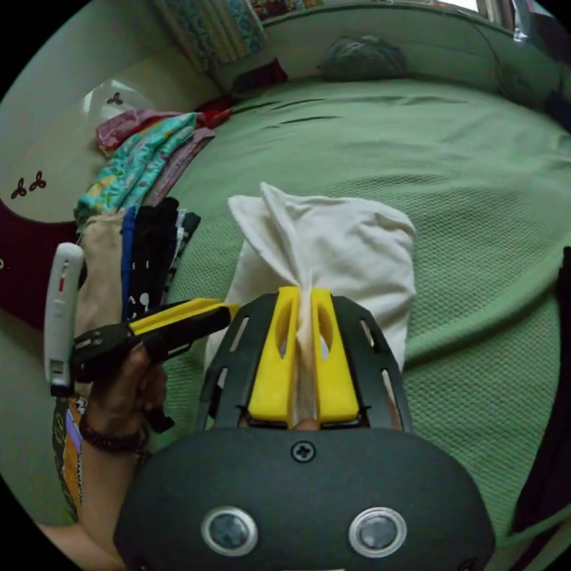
<question>Is it more than 28 cm from the camera to the spot at (440,345)?</question>
<answer>No</answer>
<question>Determine whether the spot at (236,191) is positioned at a distance of less than 20 cm from the camera.</question>
<answer>No</answer>
<question>depth from camera for the spot at (251,177)
Give it in cm. Use a full sentence.</question>
<answer>From where the picture was taken, the spot at (251,177) is about 45.5 cm away.</answer>
<question>Give me the depth of the spot at (127,279). Give it in cm. Use a full sentence.</question>
<answer>Relative to the camera, the spot at (127,279) sits at a depth of 29.8 cm.</answer>
<question>Let me know the depth of the spot at (161,252). Give it in cm. Use a full sentence.</question>
<answer>The distance from the camera to the spot at (161,252) is 34.6 cm.</answer>
<question>Check whether the distance from the camera to the spot at (172,200) is below 80 cm.</question>
<answer>Yes</answer>
